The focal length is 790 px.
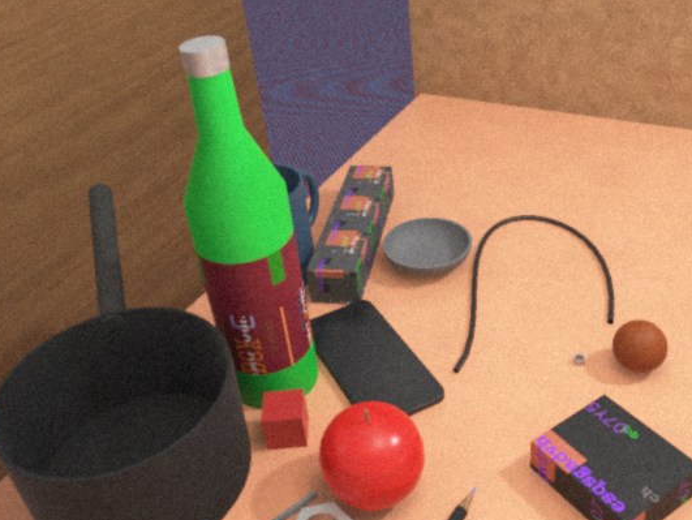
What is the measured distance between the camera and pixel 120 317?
2.083ft

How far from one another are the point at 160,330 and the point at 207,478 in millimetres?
143

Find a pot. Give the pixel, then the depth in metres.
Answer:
(123,418), 0.666 metres

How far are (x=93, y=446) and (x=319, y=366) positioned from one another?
0.195 m

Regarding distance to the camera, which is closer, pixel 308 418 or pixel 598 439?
pixel 598 439

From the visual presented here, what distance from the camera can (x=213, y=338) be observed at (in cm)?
61.2

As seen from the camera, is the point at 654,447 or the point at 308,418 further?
the point at 308,418

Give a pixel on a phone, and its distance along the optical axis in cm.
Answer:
[373, 360], 68.3 cm

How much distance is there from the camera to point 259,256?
0.574 m

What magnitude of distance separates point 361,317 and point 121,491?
28.7cm

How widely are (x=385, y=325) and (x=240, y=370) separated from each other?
0.477ft

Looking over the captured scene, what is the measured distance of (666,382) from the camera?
2.085 ft

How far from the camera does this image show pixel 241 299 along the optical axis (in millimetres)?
593

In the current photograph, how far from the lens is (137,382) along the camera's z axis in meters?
0.674

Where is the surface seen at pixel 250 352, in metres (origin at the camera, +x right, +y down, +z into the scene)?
(-0.074, 0.072, 0.625)

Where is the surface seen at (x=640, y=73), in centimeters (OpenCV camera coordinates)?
(36.2, -22.9, 95.9)

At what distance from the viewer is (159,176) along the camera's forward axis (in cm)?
115.3

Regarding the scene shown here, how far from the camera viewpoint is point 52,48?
0.946 metres
